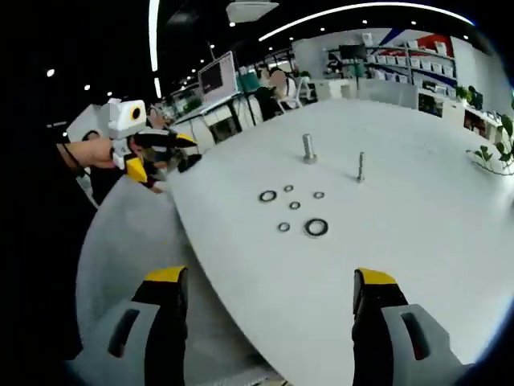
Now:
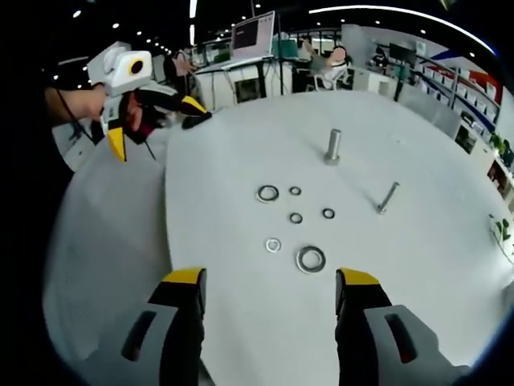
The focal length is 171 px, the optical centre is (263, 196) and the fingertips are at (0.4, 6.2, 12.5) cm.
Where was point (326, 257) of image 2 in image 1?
[327, 223]
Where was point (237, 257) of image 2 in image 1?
[259, 247]
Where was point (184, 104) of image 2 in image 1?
[179, 139]
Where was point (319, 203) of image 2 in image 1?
[309, 190]
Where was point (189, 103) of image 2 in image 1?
[183, 138]
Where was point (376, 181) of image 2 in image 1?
[351, 161]
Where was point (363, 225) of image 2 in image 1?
[349, 195]
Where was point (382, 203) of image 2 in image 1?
[359, 174]
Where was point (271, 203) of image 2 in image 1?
[272, 201]
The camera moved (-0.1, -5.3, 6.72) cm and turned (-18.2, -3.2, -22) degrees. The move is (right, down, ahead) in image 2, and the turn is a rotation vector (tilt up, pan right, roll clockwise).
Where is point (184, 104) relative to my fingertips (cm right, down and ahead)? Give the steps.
In image 1: (179, 139)
Lens distortion: too large to triangulate
Estimated depth ~ 22.2 cm
Right of the camera ~ -12.5 cm
Down from the camera ~ -14.7 cm
Offset = (right, down, depth) - fingertips = (-12.5, -14.7, 22.2) - (0.4, 6.2, 12.5) = (-12.9, -20.9, 9.7) cm
Between the fingers? no
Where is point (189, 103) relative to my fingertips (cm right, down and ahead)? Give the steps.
In image 1: (183, 138)
Lens distortion: too large to triangulate
Estimated depth ~ 22.4 cm
Right of the camera ~ -11.8 cm
Down from the camera ~ -14.8 cm
Offset = (right, down, depth) - fingertips = (-11.8, -14.8, 22.4) - (0.4, 6.2, 12.5) = (-12.2, -21.0, 9.9) cm
Between the fingers? no
